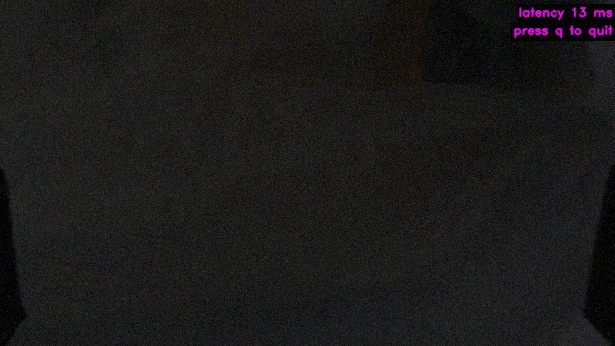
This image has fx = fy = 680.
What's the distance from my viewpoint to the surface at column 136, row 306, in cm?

23 cm

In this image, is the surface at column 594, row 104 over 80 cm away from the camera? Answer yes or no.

No

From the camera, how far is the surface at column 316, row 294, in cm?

24 cm

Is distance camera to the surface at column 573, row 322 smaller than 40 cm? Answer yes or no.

Yes

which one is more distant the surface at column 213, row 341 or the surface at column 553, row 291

The surface at column 553, row 291

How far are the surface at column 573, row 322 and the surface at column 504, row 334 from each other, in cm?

3 cm

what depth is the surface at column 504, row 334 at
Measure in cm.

24 cm

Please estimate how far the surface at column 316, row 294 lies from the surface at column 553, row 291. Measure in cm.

9 cm

